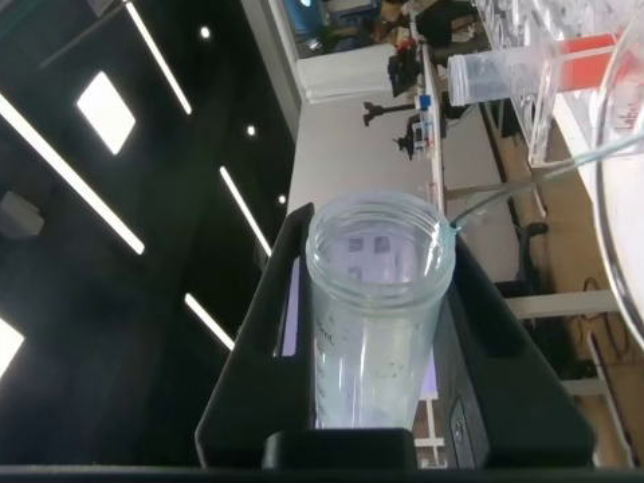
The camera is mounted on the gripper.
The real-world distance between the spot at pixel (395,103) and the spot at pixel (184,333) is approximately 3.25 m.
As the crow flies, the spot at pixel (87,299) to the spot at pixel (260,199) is 2.69 m.
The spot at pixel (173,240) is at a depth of 4.42 m.
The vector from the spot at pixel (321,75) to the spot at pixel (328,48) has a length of 0.39 m.
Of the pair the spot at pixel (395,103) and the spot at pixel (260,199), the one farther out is the spot at pixel (260,199).
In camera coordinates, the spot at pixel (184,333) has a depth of 4.42 m.
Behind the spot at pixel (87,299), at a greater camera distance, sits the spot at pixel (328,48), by 1.55 m.
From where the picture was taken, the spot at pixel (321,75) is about 4.97 m away.
